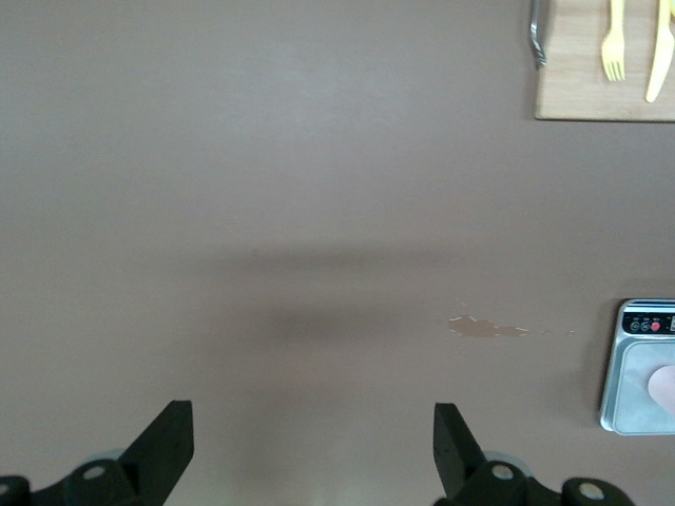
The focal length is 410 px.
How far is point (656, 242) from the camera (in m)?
0.552
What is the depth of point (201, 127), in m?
0.495
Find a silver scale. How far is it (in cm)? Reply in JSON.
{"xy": [638, 400], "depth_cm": 56.6}
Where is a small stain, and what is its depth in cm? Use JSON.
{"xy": [465, 326], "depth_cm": 56.9}
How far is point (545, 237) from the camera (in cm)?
54.5
